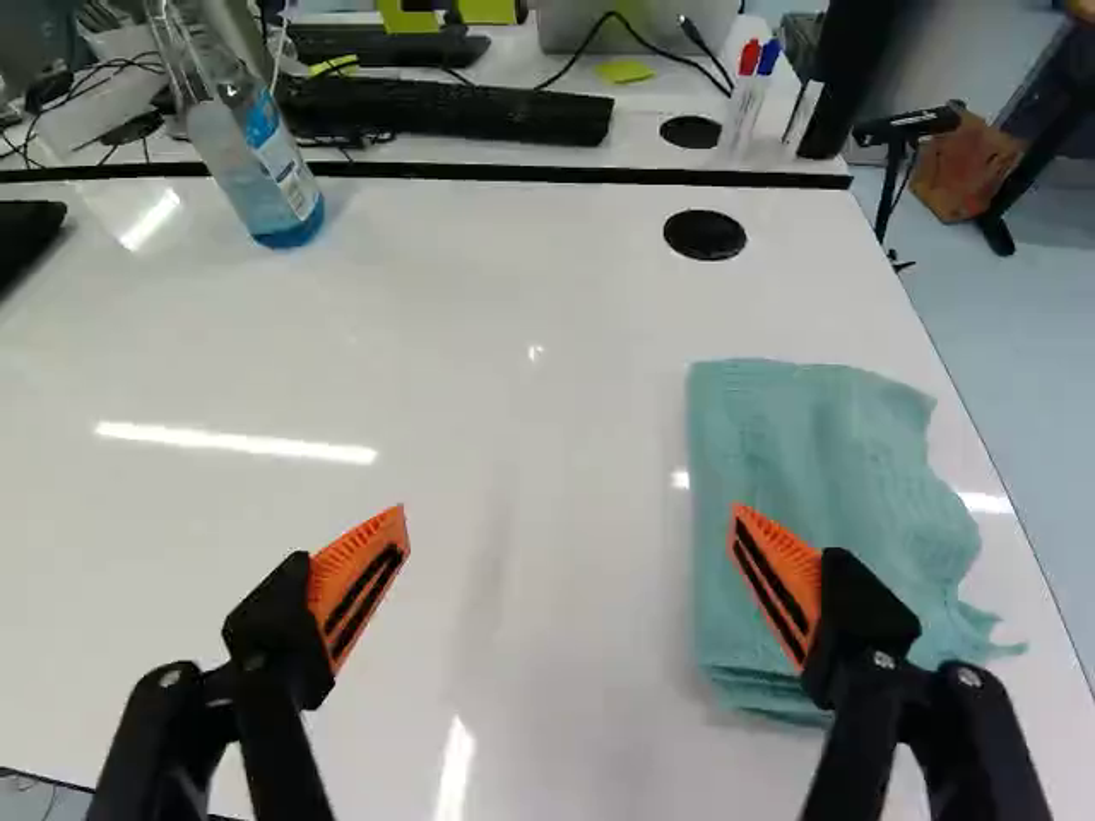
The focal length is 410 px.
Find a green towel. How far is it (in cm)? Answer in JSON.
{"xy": [818, 445], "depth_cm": 28.0}
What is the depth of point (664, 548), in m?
0.27
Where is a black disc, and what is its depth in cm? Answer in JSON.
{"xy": [702, 235], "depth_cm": 44.5}
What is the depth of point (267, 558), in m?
0.27
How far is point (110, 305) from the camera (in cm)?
39.7
